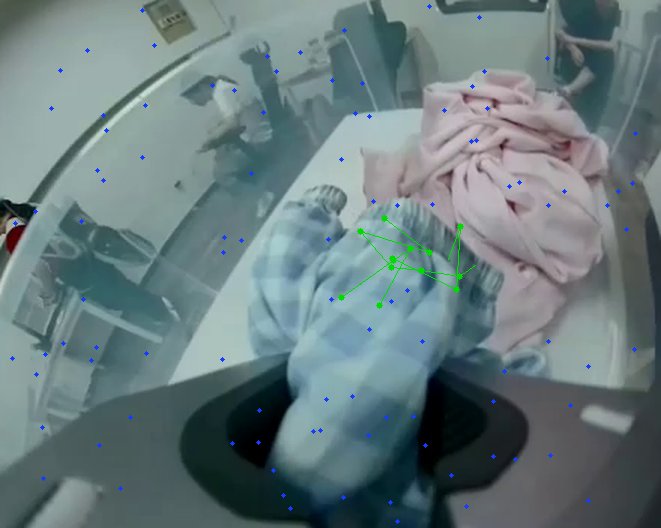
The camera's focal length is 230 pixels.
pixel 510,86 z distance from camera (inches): 8.4
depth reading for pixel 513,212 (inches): 7.6
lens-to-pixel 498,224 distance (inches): 8.1
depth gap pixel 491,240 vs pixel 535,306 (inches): 1.5
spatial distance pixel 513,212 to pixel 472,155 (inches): 4.2
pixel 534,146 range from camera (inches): 7.8
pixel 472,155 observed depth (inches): 9.7
